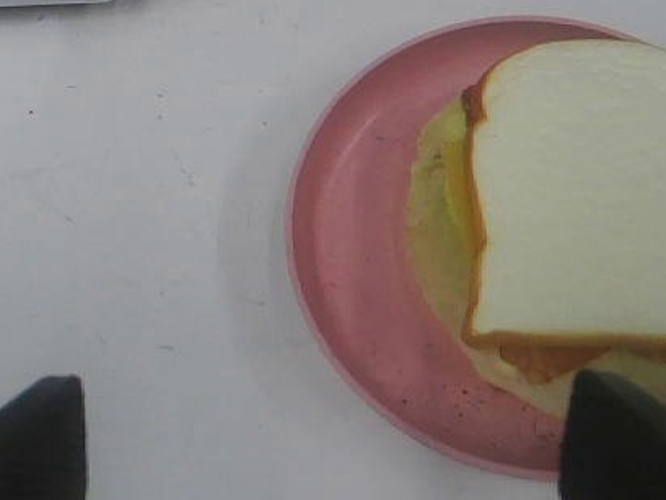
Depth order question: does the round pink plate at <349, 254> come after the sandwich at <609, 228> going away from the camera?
Yes.
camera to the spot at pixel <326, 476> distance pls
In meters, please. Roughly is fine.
0.33
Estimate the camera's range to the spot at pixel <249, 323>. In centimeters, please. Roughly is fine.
36
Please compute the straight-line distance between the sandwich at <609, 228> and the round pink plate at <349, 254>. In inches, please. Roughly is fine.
4
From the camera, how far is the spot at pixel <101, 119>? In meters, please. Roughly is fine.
0.40
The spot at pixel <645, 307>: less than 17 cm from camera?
No.
